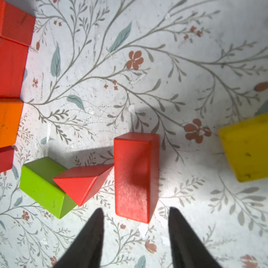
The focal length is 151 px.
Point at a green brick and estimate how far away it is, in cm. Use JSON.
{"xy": [42, 185], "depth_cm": 15.0}
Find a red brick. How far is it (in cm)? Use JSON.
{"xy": [135, 176], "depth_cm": 11.1}
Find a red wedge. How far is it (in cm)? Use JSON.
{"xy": [81, 183], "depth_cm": 13.3}
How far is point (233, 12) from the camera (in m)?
0.10
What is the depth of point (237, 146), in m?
0.09
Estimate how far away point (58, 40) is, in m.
0.16
